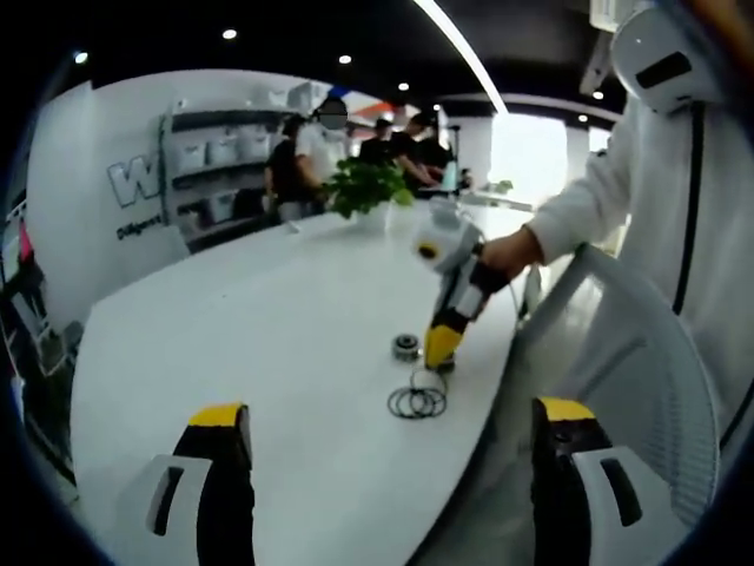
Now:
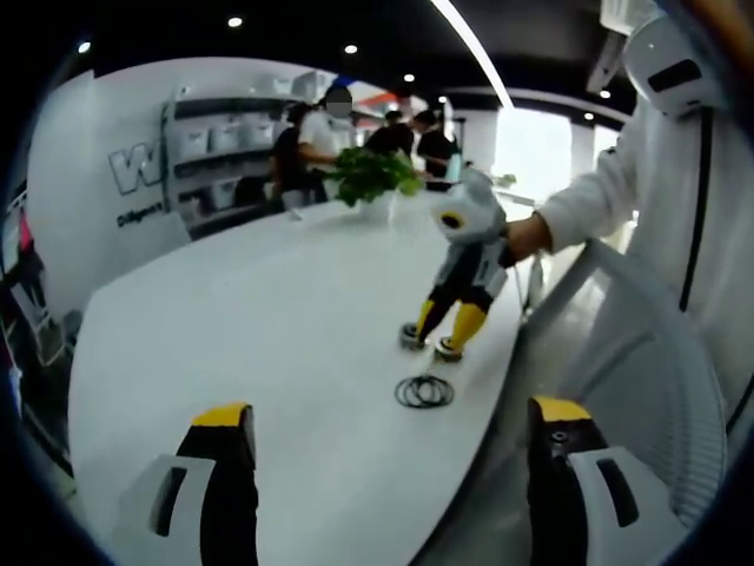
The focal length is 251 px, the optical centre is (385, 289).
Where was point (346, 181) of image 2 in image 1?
[342, 192]
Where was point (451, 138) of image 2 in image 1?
[446, 146]
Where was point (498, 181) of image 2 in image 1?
[495, 187]
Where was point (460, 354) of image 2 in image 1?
[452, 364]
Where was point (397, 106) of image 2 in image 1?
[392, 116]
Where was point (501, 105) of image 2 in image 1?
[495, 111]
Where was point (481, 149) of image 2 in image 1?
[476, 156]
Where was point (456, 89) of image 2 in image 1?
[450, 96]
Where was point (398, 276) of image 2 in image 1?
[393, 287]
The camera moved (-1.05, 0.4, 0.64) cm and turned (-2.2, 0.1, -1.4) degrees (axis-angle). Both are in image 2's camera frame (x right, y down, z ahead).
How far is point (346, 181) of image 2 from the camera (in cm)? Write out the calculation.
In image 1: (342, 192)
Lens distortion: too large to triangulate
Depth by eye: about 88.2 cm
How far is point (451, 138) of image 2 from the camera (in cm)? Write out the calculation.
In image 1: (446, 146)
Lens distortion: too large to triangulate
Depth by eye: about 194.4 cm
